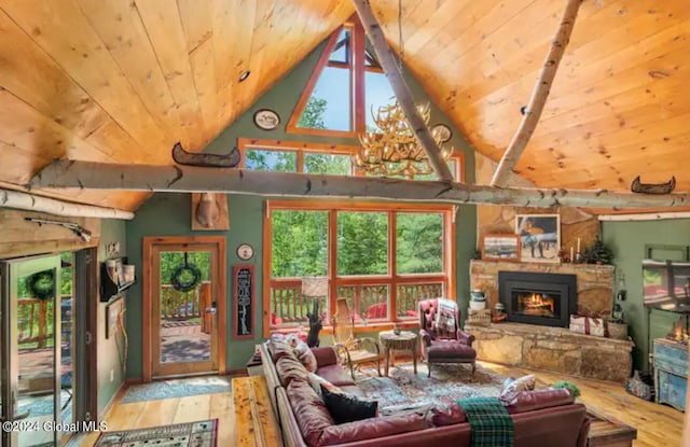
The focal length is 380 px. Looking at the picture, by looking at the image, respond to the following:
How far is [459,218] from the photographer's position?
684 centimetres

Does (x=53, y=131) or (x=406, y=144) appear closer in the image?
(x=53, y=131)

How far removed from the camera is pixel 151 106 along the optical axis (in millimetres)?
2756

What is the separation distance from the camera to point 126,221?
17.7 feet

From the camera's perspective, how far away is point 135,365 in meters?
5.43

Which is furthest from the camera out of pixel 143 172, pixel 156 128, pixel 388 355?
pixel 388 355

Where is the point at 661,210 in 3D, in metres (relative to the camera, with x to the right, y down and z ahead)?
(4.28, -0.17, 5.11)

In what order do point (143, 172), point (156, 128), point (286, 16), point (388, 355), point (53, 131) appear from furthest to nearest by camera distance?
point (388, 355), point (286, 16), point (156, 128), point (143, 172), point (53, 131)

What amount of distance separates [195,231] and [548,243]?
5.69m

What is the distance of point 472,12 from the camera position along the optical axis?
175 inches

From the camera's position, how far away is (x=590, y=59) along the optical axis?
3.88 m

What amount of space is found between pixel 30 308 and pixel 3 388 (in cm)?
64

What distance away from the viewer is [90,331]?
13.2 ft

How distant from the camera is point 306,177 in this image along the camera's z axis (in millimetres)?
2859

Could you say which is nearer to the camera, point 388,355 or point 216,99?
point 216,99

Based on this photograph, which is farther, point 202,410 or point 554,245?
point 554,245

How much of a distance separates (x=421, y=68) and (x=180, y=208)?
439cm

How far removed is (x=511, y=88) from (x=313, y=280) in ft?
12.4

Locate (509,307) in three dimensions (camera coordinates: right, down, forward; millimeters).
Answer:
(2831, 1448, 6508)

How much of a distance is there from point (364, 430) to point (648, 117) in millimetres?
4208

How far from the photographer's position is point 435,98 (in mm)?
6621

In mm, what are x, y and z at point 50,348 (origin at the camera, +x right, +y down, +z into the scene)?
(-2487, 1055, 3188)

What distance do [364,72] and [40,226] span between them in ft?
17.0
